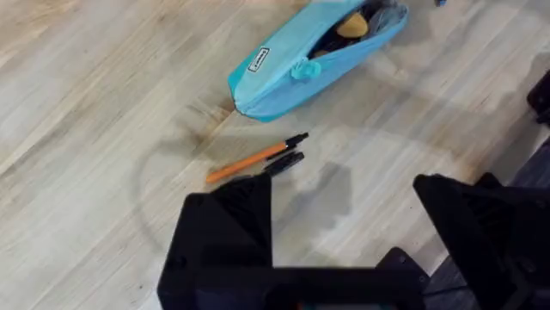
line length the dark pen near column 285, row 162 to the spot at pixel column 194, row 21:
8.5 inches
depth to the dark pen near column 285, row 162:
16.1 inches
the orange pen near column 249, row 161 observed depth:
15.9 inches
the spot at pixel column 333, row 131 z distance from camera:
16.8 inches
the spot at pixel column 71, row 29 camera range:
15.1 inches
